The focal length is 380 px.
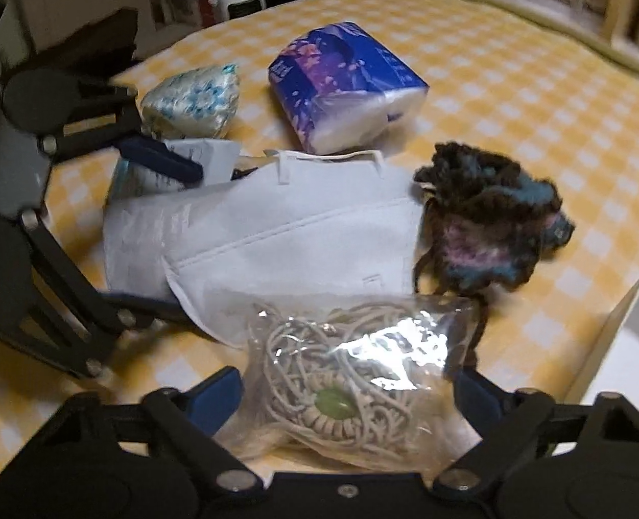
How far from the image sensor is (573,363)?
0.161 meters

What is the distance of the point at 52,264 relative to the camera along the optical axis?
12.8cm

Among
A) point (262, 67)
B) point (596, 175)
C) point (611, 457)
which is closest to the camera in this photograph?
point (611, 457)

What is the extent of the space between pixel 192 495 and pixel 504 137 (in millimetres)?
293

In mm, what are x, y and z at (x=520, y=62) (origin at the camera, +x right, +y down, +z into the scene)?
(208, -214, 323)

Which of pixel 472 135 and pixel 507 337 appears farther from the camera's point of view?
pixel 472 135

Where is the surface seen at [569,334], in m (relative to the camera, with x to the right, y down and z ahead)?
(0.134, 0.040, 0.170)

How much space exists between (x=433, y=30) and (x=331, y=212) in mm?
328

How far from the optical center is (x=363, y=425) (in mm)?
131

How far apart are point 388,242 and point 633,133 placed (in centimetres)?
28.2

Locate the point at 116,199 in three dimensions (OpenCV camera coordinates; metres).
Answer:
(-0.132, -0.040, 0.220)

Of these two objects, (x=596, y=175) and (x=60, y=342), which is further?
(x=596, y=175)

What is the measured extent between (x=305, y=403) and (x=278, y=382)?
1.4 centimetres

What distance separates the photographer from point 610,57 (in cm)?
33.2

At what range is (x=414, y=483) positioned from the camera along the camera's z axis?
0.057 meters

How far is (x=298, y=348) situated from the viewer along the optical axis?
0.480ft

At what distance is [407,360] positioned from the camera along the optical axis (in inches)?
5.50

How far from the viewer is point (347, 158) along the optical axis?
21.8 cm

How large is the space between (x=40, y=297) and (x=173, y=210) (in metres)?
0.102

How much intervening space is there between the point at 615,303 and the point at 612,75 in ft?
1.050

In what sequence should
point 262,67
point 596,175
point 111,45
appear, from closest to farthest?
point 596,175 < point 262,67 < point 111,45

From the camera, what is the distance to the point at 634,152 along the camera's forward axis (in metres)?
0.236
